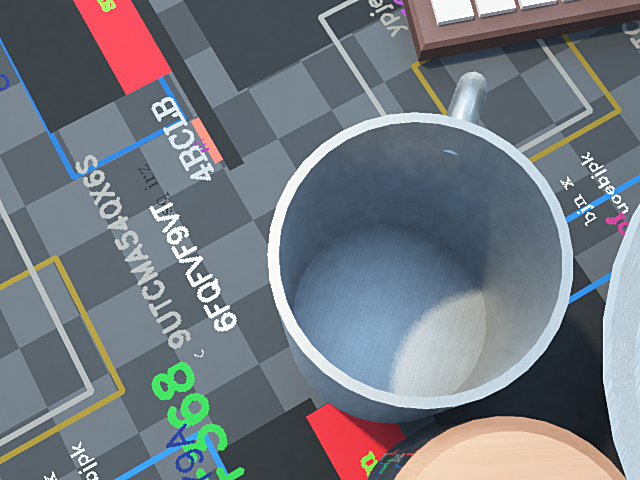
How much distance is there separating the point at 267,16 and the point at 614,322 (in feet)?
0.666

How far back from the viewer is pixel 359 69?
355 mm

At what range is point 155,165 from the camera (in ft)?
1.126

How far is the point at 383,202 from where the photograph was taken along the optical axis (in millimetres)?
302

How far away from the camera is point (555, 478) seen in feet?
0.666

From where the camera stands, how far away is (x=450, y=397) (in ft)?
0.684

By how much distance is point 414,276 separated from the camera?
12.81 inches

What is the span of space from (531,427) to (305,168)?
9.4cm

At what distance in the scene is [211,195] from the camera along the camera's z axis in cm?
33.9

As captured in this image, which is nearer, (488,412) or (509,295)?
(509,295)

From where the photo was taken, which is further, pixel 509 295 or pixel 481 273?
pixel 481 273

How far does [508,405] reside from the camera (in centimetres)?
31.6

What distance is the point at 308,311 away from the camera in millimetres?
322

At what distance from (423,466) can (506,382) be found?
31 millimetres

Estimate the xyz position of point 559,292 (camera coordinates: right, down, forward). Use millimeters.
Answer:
(66, 14, 216)

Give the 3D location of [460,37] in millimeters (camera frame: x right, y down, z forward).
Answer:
(62, -89, 343)

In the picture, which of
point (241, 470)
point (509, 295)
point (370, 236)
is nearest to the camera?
point (509, 295)

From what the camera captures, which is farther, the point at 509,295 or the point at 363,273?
the point at 363,273

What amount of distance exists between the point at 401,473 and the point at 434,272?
13.1 cm

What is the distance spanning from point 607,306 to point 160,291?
6.96 inches

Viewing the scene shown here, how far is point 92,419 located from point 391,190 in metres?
0.151

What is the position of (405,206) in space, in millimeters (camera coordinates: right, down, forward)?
(34, -13, 307)

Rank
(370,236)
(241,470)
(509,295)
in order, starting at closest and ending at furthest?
(509,295)
(241,470)
(370,236)
